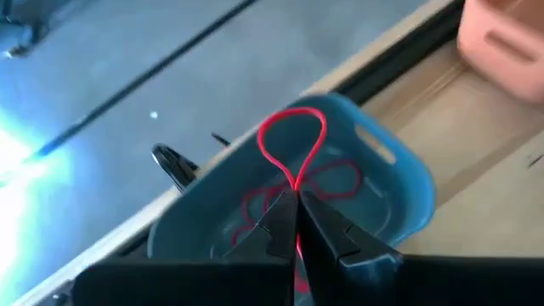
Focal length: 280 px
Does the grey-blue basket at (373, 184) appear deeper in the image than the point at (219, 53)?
no
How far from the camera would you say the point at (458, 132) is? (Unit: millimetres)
I'd estimate 202 mm.
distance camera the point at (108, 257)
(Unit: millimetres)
The point at (108, 257) sits about 220 mm away.
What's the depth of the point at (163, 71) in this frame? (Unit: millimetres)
1568 mm.
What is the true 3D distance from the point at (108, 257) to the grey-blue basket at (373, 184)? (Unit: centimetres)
I'd say 21.5 cm.
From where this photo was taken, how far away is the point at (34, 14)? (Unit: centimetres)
Looks like 220.6 cm.
